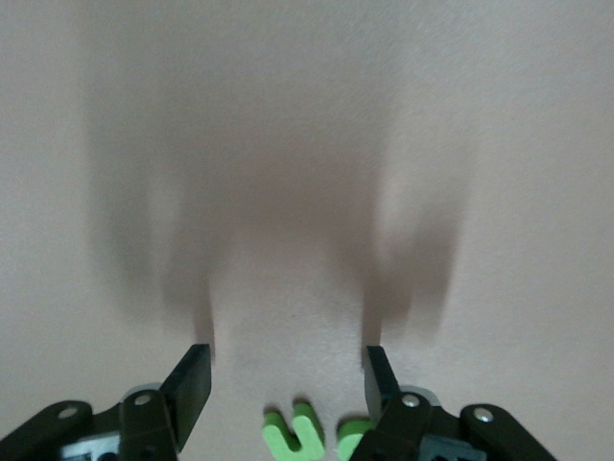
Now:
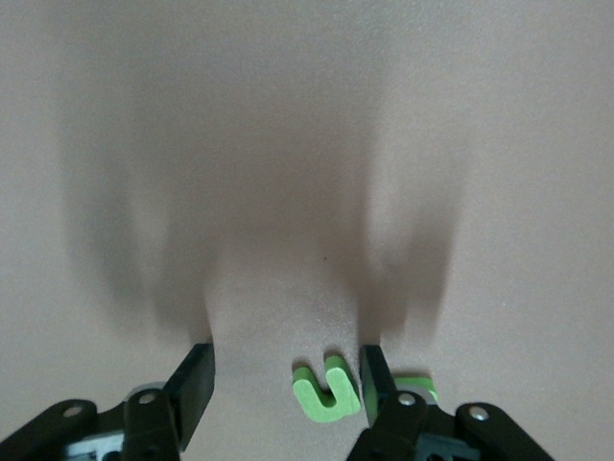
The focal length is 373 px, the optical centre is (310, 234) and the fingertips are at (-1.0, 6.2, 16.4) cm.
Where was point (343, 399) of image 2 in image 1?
[309, 445]
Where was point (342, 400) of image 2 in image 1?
[308, 446]
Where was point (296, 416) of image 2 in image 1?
[266, 457]
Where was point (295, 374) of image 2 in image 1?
[265, 418]
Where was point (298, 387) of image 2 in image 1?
[267, 432]
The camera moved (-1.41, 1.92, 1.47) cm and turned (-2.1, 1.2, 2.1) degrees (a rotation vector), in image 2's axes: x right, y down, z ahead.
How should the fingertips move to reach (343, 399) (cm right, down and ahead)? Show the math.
Match in image 1: (309, 445)
Lens distortion: small
With the camera's turn undone = (309, 445) rotated by (2.1, -1.2, -2.1) degrees = (309, 427)
Disparity in x = 309 - 343 = -34 px
Pixels from centre = 309 - 310 = -1 px
Depth = (focal length × move right - pixels from centre × move ahead) / disparity = (373 × (-1.41) - (-1) × 1.47) / (-34) = (-525.93 - (-1.47)) / (-34) = -524.46 / (-34) = 15.4 cm
Right of the camera = (x - centre x) × depth / focal length = (343 - 310) × 15.4 / 373 = 1.4 cm
Down from the camera = (y - centre y) × depth / focal length = (399 - 234) × 15.4 / 373 = 6.8 cm
From the fingertips = (right, down, depth) - fingertips = (1.4, 6.8, 15.4) - (-1.0, 6.2, 16.4) = (2.4, 0.6, -1.0) cm
Between the fingers? maybe
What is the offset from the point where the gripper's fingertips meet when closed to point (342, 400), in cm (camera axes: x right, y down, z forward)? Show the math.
Match in image 1: (308, 446)
Lens distortion: small
With the camera's turn undone = (308, 446) rotated by (2.1, -1.2, -2.1) degrees = (308, 428)
Disparity in x = 308 - 342 = -34 px
Pixels from centre = 308 - 310 = -2 px
Depth = (focal length × move right - pixels from centre × move ahead) / disparity = (373 × (-1.41) - (-2) × 1.47) / (-34) = (-525.93 - (-2.94)) / (-34) = -522.99 / (-34) = 15.4 cm
Right of the camera = (x - centre x) × depth / focal length = (342 - 310) × 15.4 / 373 = 1.3 cm
Down from the camera = (y - centre y) × depth / focal length = (400 - 234) × 15.4 / 373 = 6.9 cm
From the fingertips = (right, down, depth) - fingertips = (1.3, 6.9, 15.4) - (-1.0, 6.2, 16.4) = (2.3, 0.7, -1.0) cm
Between the fingers? maybe
